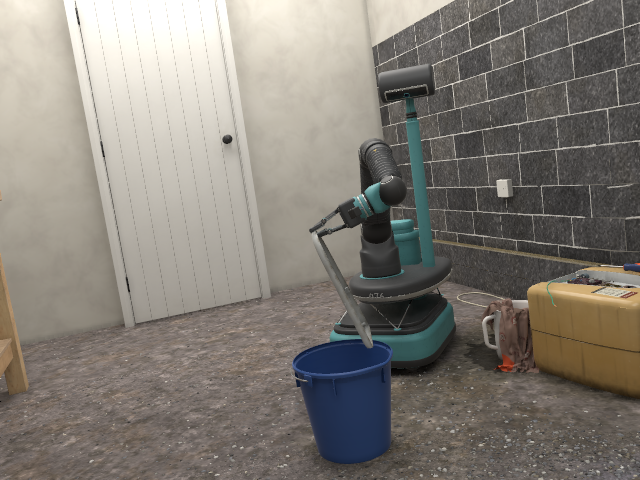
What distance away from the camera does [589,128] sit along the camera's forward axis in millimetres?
2294

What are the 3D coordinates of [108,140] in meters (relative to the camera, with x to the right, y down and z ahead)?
(-1.219, -0.573, 3.334)

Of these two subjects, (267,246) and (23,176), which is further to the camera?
(267,246)

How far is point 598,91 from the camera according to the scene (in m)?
2.222

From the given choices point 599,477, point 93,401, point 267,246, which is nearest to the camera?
point 599,477

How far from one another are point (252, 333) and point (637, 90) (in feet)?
6.493

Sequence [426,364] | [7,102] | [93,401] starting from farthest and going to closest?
1. [7,102]
2. [93,401]
3. [426,364]

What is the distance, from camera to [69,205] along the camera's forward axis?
3.390 metres

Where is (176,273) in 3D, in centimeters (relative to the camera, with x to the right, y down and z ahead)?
(-87.2, 20.4, 351.8)

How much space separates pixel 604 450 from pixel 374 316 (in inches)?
38.78

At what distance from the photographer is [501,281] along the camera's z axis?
2941 mm

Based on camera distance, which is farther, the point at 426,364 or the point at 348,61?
the point at 348,61

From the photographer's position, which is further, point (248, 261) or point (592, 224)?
point (248, 261)

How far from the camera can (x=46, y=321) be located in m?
3.396

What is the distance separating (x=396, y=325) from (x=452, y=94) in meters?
1.571

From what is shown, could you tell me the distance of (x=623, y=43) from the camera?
2081 millimetres

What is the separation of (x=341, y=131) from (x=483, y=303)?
1620 mm

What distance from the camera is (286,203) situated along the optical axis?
3824 millimetres

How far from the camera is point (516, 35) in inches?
102.06

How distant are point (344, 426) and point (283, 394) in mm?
605

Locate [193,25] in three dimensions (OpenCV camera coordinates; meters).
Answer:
(-0.752, -1.275, 3.441)

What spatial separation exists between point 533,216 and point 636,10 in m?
0.978

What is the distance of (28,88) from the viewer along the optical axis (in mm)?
3273
